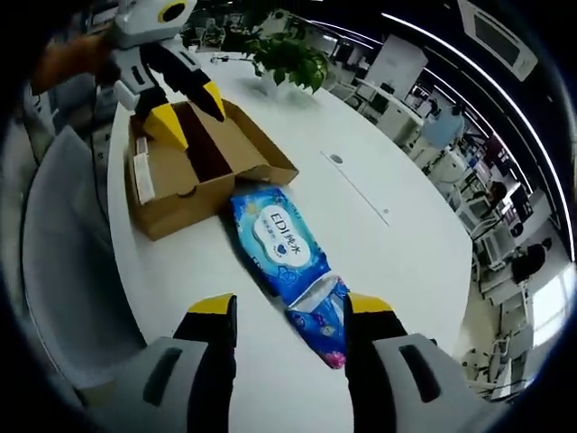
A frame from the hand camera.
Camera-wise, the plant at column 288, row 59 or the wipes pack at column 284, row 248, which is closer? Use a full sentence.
Comparing the plant at column 288, row 59 with the wipes pack at column 284, row 248, the nearer to the camera is the wipes pack.
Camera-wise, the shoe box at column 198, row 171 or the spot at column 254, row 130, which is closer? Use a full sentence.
Comparing the shoe box at column 198, row 171 with the spot at column 254, row 130, the nearer to the camera is the shoe box at column 198, row 171.
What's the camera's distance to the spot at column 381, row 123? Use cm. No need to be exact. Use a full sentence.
The distance from the camera to the spot at column 381, row 123 is 266 cm.
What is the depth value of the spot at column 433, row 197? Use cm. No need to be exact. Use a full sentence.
In this image, the depth of the spot at column 433, row 197 is roughly 69 cm.
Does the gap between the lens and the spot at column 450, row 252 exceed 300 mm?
yes
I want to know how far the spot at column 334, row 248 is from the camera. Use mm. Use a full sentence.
The z-distance from the camera to the spot at column 334, row 248 is 361 mm.
